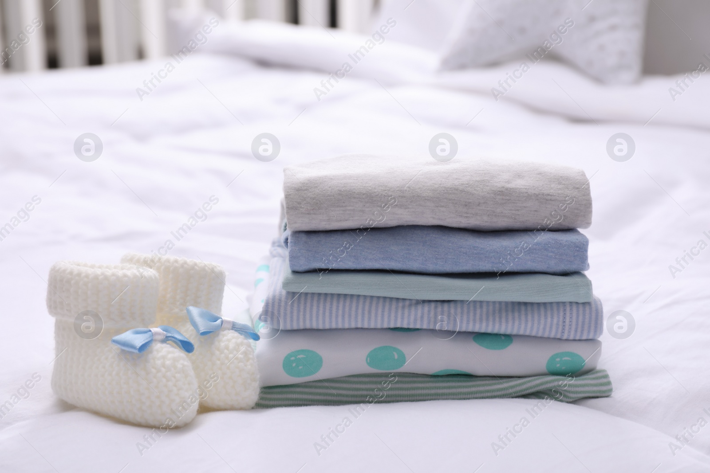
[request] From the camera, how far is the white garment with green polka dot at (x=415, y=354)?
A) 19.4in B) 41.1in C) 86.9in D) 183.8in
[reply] A)
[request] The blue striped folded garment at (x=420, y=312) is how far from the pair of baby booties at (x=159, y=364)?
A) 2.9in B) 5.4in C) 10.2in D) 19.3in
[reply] B)
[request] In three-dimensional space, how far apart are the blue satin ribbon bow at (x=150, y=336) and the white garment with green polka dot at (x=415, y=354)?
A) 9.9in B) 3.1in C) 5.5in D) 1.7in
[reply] C)
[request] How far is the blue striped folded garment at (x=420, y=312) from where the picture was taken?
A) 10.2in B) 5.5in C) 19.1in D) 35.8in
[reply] C)
